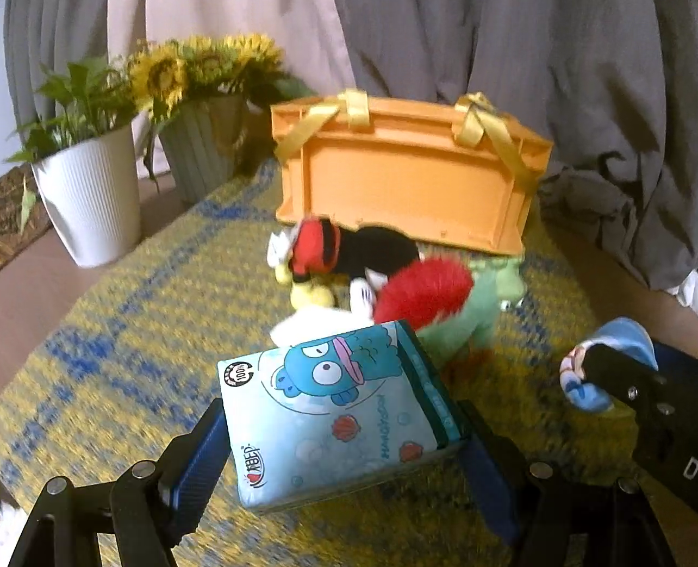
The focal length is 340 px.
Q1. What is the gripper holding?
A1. A light blue cartoon tissue pack

Q2. how far away is the light blue soft pack at (x=335, y=413) from the camera in this shot
Answer in centimetres. No need to be exact. Format: JSON
A2. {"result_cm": 9}

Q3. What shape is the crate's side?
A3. It is roughly rectangular.

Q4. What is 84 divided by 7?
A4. 12

Q5. Estimate the camera's range to the yellow-blue mat at (x=128, y=337). Answer in centimetres. No need to be exact. Format: JSON
A5. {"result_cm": 23}

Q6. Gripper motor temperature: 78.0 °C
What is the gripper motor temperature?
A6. 78.0 °C

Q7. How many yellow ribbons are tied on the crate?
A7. Two ribbons

